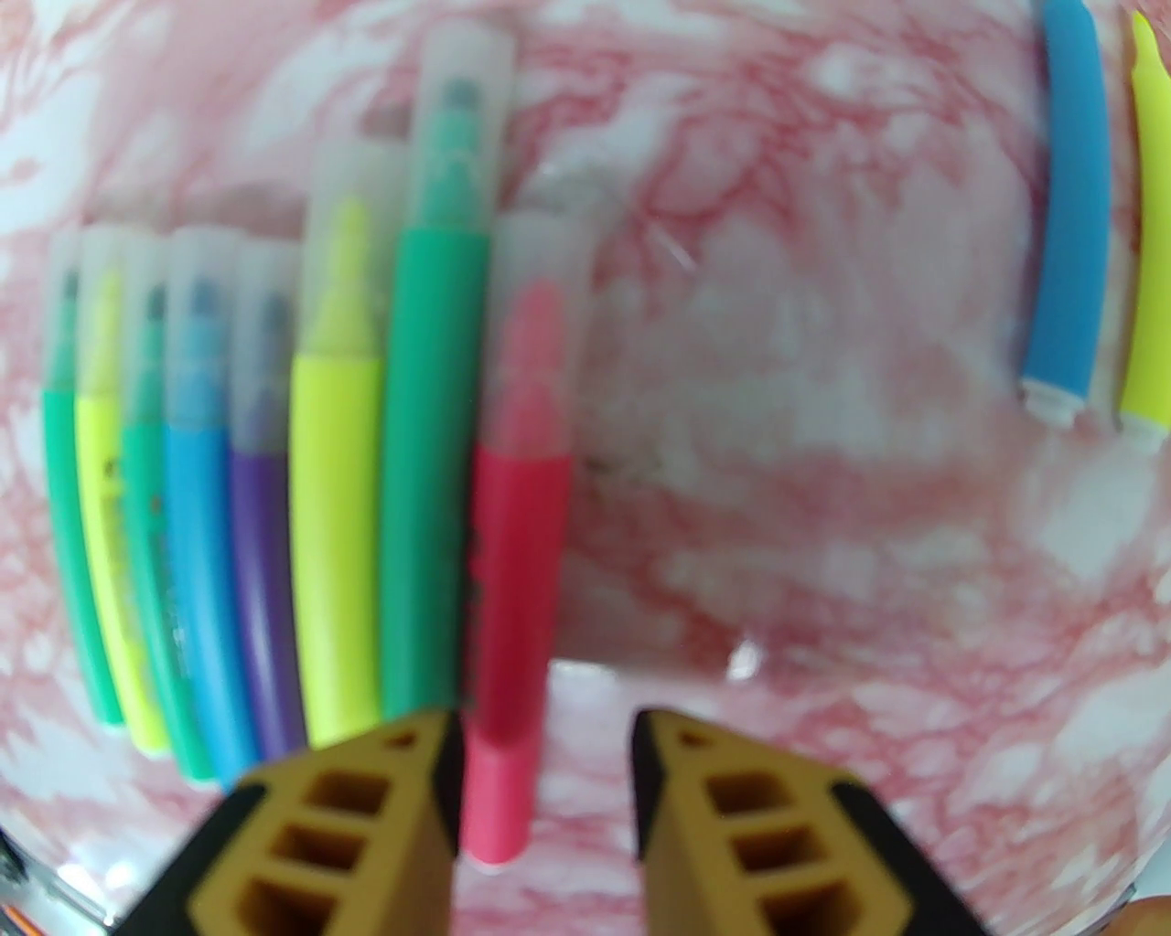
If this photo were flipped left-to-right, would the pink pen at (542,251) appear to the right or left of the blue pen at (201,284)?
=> left
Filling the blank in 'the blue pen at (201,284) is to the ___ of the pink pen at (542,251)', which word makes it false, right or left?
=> right
